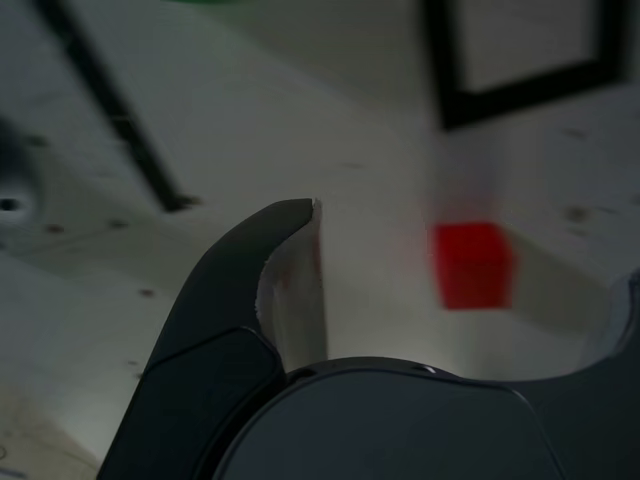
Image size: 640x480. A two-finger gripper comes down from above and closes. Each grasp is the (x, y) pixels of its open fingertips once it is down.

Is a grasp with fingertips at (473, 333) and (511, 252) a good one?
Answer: No

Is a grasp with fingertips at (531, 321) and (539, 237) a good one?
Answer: No

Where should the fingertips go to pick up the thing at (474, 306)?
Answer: [[404, 273], [536, 246]]

